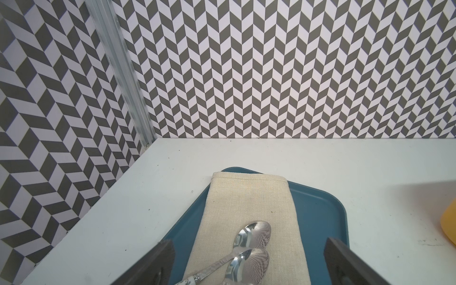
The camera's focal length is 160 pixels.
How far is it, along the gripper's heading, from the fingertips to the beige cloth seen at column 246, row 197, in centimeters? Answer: approx. 13.7 centimeters
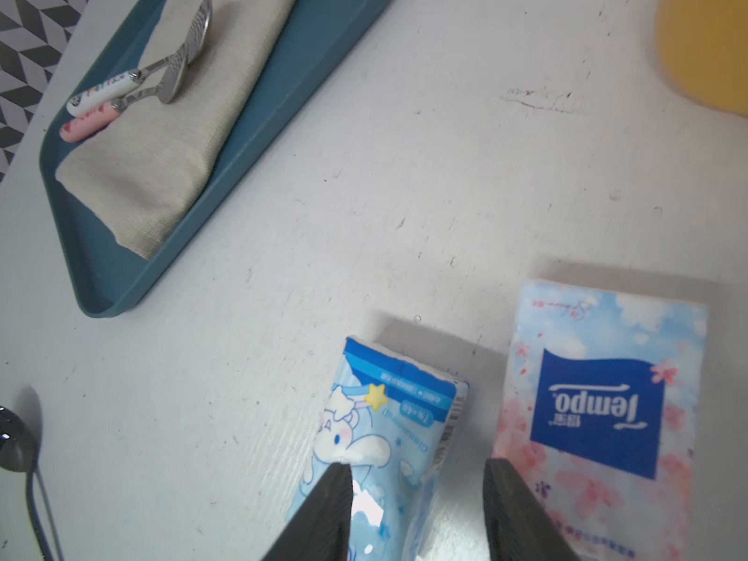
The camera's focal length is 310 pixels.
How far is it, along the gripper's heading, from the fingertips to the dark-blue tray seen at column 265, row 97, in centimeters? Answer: approx. 18.3 centimeters
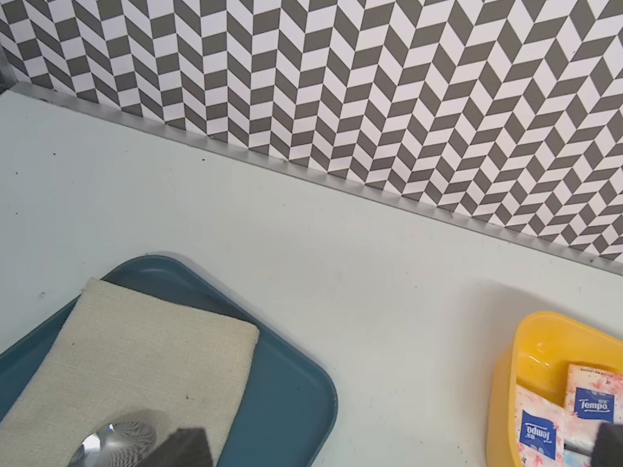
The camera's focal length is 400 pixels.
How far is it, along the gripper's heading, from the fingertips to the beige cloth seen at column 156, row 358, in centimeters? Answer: approx. 16.9 centimeters
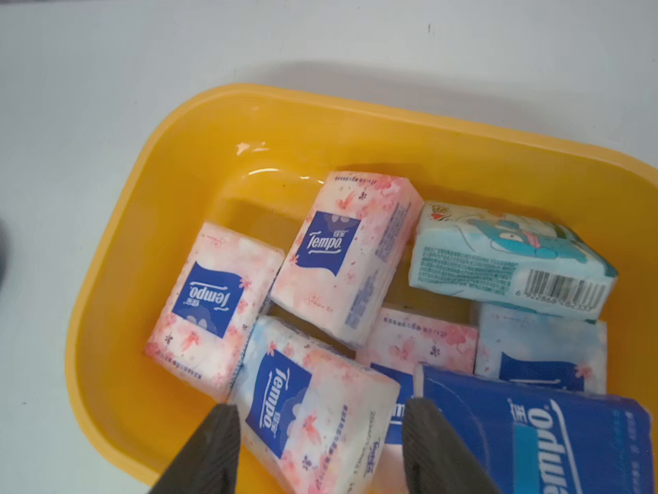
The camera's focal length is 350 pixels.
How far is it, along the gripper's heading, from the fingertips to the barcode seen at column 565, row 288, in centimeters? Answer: approx. 4.9 centimeters
